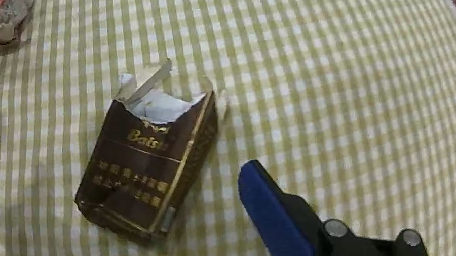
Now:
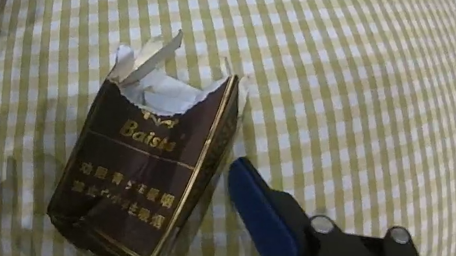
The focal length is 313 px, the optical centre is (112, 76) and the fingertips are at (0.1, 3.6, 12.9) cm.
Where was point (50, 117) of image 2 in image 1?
[74, 129]
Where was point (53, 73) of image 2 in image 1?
[75, 94]
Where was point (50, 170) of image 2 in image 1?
[76, 169]
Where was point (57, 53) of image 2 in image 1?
[77, 78]
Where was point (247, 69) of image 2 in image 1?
[229, 83]
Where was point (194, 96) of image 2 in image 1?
[182, 108]
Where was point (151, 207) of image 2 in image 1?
[150, 192]
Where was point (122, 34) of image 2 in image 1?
[127, 61]
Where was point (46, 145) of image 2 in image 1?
[72, 151]
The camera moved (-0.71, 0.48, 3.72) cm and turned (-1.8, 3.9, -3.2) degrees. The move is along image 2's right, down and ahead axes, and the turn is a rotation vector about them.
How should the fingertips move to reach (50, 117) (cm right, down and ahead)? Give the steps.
Match in image 1: (74, 129)
Lens distortion: small
With the camera's turn undone = (74, 129) rotated by (1.8, -3.9, 3.2) degrees = (50, 117)
Parallax in x = 50 - 50 = 0 px, too small to triangulate
Estimated depth ~ 13.5 cm
Right of the camera = (x - centre x) * depth / focal length = (50 - 112) * 13.5 / 313 = -2.7 cm
Down from the camera = (y - centre y) * depth / focal length = (117 - 76) * 13.5 / 313 = 1.8 cm
Offset = (right, down, depth) - fingertips = (-2.7, 1.8, 13.5) - (0.1, 3.6, 12.9) = (-2.8, -1.8, 0.6) cm
Would closing now pinch that exact spot? maybe
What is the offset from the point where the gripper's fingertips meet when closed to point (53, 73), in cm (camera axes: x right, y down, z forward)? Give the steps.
Match in image 1: (75, 94)
Lens distortion: small
With the camera's turn undone = (75, 94) rotated by (1.8, -3.9, 3.2) degrees = (53, 82)
Parallax in y = 82 - 73 = 9 px, too small to triangulate
Estimated depth ~ 14.3 cm
Right of the camera = (x - centre x) * depth / focal length = (53 - 112) * 14.3 / 313 = -2.7 cm
Down from the camera = (y - centre y) * depth / focal length = (73 - 76) * 14.3 / 313 = -0.1 cm
Offset = (right, down, depth) - fingertips = (-2.7, -0.1, 14.3) - (0.1, 3.6, 12.9) = (-2.8, -3.7, 1.4) cm
Would closing now pinch that exact spot? no
